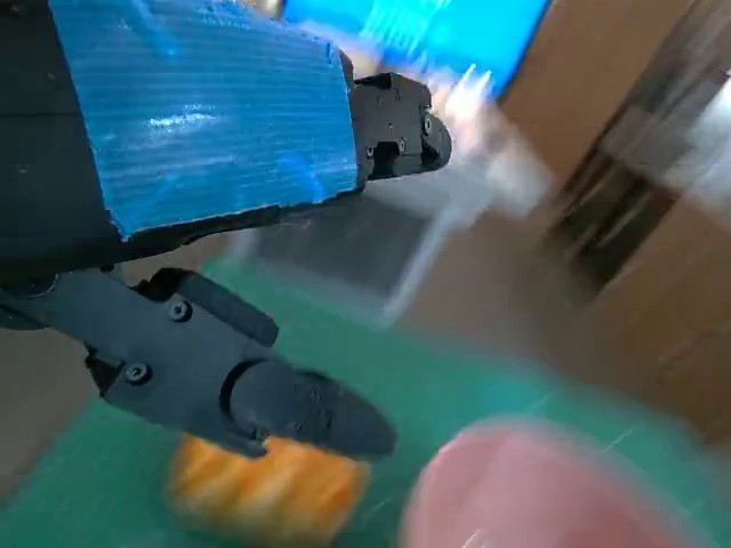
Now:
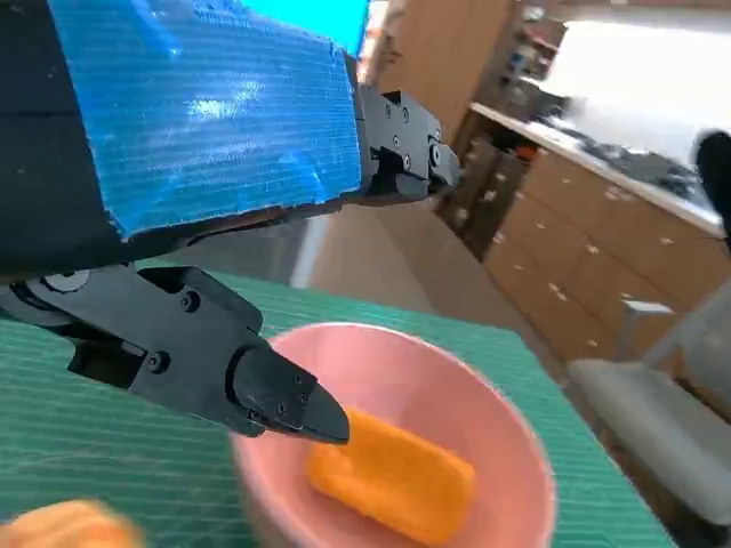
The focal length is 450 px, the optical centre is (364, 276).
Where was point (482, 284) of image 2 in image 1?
[588, 336]
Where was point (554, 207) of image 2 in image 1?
[690, 265]
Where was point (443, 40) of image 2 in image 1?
[582, 67]
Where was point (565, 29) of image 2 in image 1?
out of view
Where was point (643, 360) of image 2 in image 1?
out of view
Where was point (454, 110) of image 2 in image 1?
[582, 142]
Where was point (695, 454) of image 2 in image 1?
out of view
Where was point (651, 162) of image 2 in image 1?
out of view
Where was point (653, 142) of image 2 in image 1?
out of view
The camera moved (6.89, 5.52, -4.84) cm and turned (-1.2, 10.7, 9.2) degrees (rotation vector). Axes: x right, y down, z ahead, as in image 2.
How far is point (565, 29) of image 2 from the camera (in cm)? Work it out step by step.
In image 1: out of view, so can't triangulate
Depth by eye ≈ 271.7 cm
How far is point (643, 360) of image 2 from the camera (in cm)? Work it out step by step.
In image 1: out of view, so can't triangulate
Depth by eye ≈ 139.2 cm
